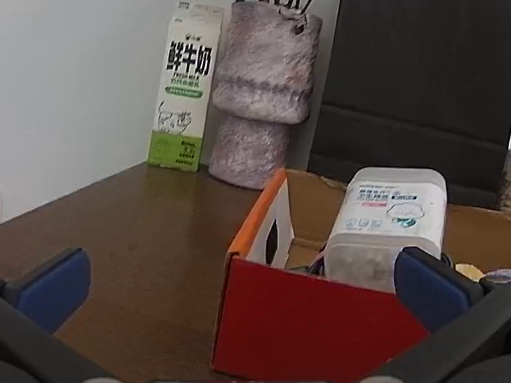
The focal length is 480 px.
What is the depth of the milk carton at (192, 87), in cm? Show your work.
True span ≈ 7.1 cm
Edge pixels: (159, 82), (211, 90)
Apparent span = √((211 − 159)² + (90 − 82)²) = 53 px
Depth = focal length × true span ÷ apparent span = 480 × 7.1 ÷ 53 = 64.3 cm
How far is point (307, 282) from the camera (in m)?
0.211
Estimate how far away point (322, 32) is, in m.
0.677
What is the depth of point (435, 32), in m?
0.560
